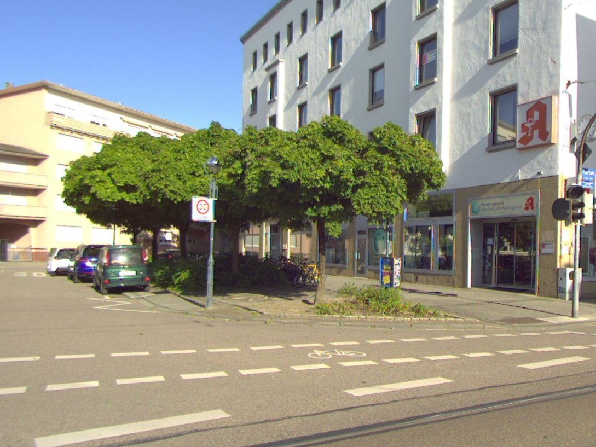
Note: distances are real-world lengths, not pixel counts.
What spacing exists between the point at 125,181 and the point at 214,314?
515 inches

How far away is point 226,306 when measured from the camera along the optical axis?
542 inches

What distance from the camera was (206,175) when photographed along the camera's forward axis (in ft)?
57.8

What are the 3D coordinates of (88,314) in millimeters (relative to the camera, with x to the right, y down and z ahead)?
(-4653, 1973, 12537)

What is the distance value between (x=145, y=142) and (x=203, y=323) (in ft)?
47.1

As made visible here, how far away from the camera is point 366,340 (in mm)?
9057

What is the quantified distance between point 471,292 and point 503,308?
13.1 feet

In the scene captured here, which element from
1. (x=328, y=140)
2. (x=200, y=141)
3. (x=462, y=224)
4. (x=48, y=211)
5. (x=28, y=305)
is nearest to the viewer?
(x=328, y=140)

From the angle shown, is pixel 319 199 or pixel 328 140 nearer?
pixel 328 140

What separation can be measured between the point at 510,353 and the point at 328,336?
3.23 m

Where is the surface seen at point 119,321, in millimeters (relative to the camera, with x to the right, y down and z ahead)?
(-3640, 1962, 11421)

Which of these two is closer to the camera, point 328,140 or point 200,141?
point 328,140

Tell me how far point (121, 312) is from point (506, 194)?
1350 centimetres

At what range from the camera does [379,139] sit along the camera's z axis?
43.2 ft

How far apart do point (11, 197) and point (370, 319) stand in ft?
160

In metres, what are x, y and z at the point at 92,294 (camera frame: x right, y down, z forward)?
(-6.64, 2.25, 18.23)

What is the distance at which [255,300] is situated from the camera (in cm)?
1478

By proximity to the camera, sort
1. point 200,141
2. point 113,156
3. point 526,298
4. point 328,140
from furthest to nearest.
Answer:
1. point 113,156
2. point 200,141
3. point 526,298
4. point 328,140

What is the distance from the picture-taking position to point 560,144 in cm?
1735

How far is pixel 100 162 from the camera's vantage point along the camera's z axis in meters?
23.5

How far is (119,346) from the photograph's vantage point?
27.1ft

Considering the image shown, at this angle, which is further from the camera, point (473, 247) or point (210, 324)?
point (473, 247)

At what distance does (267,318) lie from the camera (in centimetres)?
1213
